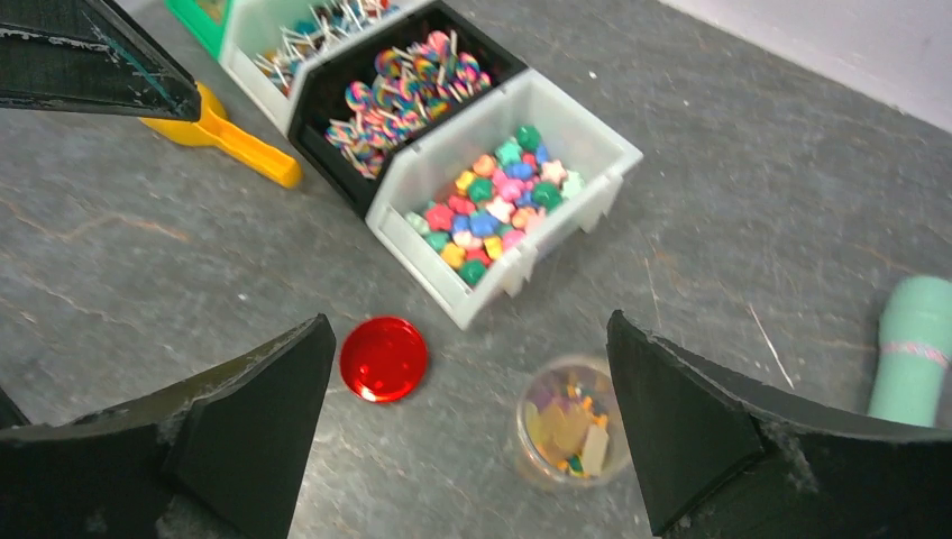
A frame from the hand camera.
**quick check: the white plastic bin at (x=583, y=143) left or right of the tool tip**
right

**Moving forward 10 cm along where it's aimed, does the hand stay short of the white plastic bin at (x=583, y=143)?**
yep

**Should you shift left or right to be lined up with the mint-green cylinder?**
right

**Is the red round screw lid located at the right of the gripper, in this picture?**
nope

